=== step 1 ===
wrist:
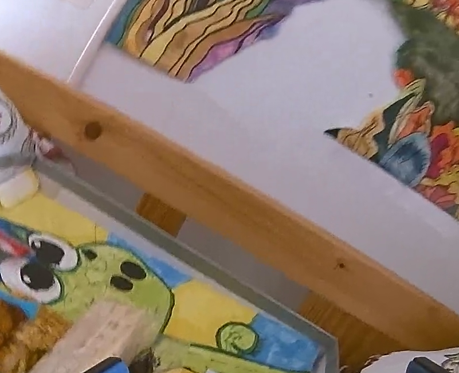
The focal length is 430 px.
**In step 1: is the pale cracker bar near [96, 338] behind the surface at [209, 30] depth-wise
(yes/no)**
No

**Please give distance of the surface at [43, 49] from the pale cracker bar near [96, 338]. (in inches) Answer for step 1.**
16.8 in

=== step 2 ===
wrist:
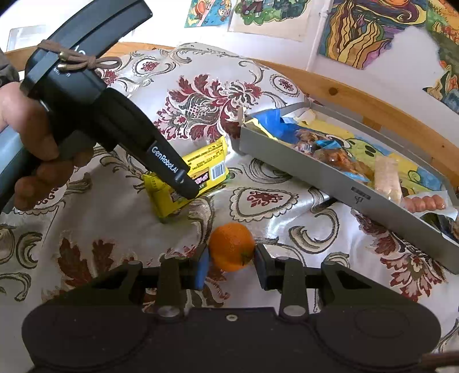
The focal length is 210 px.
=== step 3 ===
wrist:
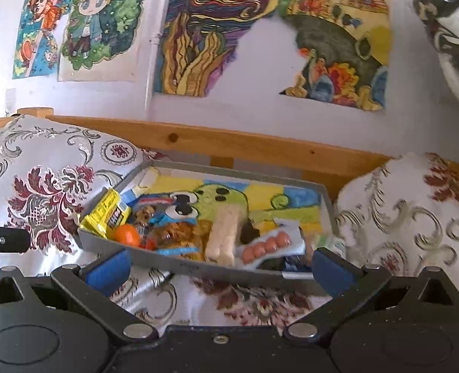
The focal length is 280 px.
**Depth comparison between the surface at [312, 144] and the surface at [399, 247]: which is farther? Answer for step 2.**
The surface at [312, 144]

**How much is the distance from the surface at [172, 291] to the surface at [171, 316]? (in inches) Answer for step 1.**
1.1 in

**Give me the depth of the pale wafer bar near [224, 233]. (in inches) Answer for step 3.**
14.2 in

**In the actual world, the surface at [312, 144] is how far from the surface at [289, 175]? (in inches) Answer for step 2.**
2.2 in

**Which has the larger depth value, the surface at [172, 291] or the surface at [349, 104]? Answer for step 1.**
The surface at [349, 104]

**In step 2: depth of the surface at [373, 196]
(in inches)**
7.3 in

